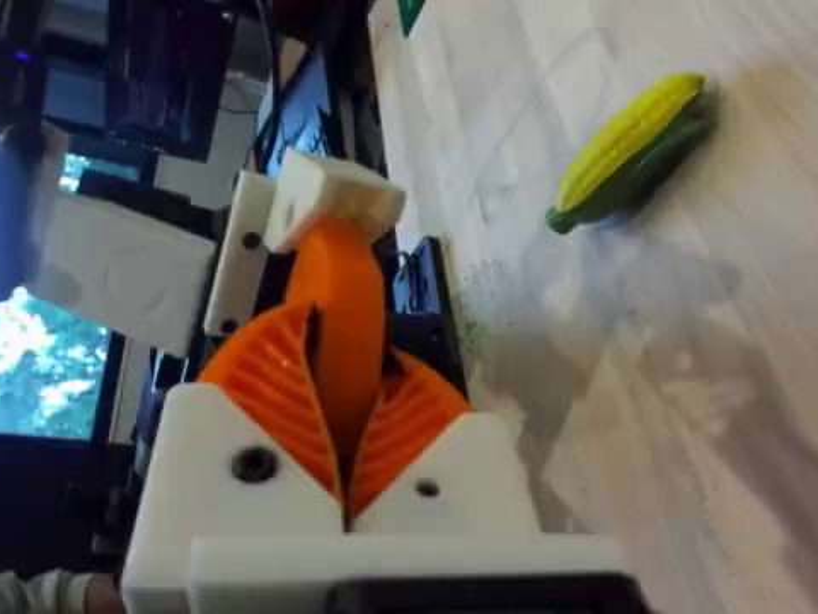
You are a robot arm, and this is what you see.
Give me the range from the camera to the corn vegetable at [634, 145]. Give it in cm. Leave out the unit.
28.2

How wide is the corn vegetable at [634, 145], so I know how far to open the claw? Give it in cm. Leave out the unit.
3.9

